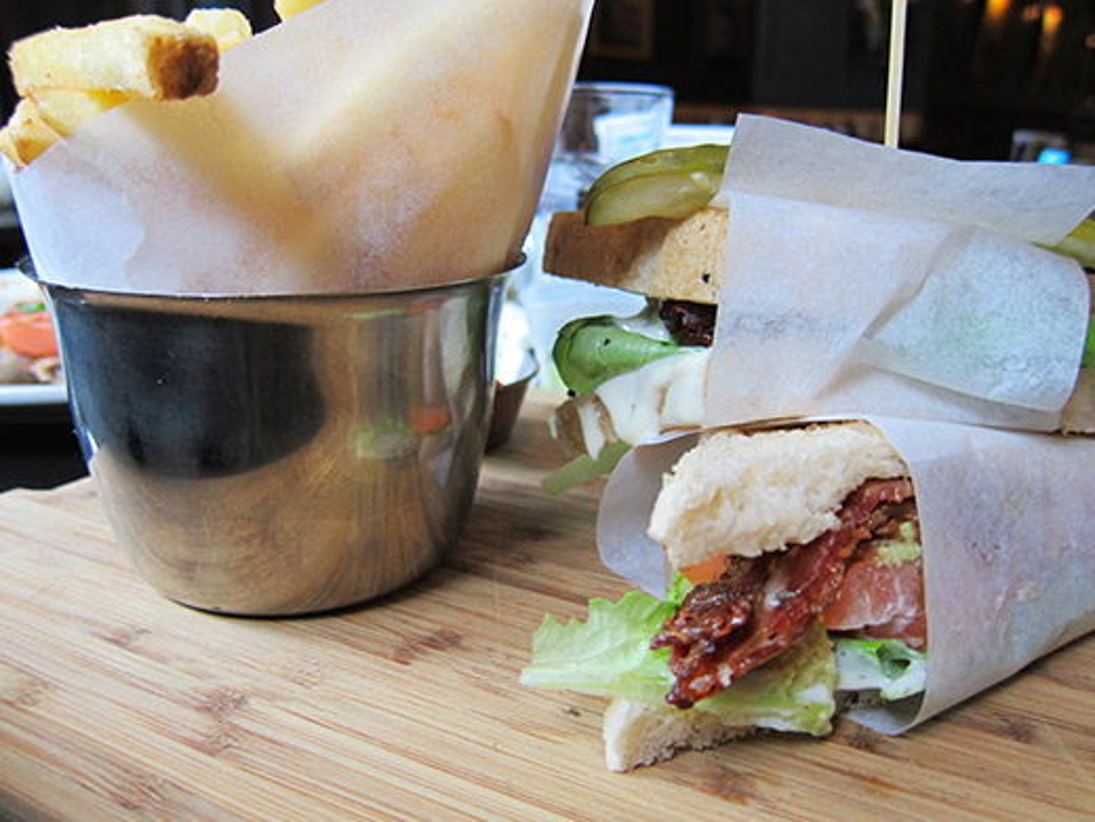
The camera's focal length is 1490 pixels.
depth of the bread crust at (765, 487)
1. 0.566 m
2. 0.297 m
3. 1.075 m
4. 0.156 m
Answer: 2. 0.297 m
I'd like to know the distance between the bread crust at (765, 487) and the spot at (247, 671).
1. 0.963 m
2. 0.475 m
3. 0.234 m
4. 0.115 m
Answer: 4. 0.115 m
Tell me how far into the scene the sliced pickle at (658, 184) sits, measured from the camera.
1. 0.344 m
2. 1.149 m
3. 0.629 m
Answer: 1. 0.344 m
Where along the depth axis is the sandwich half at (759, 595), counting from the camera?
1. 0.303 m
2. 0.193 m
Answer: 1. 0.303 m
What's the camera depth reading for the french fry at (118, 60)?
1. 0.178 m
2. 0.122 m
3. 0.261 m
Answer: 3. 0.261 m
